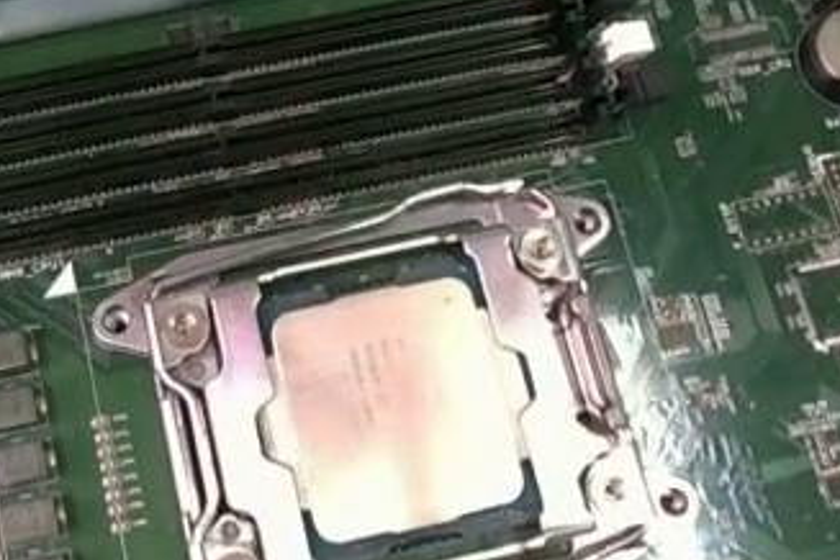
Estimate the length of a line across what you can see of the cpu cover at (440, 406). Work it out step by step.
Actual size ≈ 8.3 cm
Opposite edges: (177, 474), (609, 363)
Apparent size = √((609 - 177)² + (474 - 363)²) = 446 px
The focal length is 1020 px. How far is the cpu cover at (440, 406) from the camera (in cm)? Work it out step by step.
Distance from the camera = focal length × actual size / apparent size = 1020 × 8.3 / 446 = 19.0 cm
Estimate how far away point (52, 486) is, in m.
0.187
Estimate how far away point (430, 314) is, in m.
0.188
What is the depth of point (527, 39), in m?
0.208
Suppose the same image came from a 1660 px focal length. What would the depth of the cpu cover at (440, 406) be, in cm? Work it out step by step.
Distance from the camera = focal length × actual size / apparent size = 1660 × 8.3 / 446 = 30.9 cm
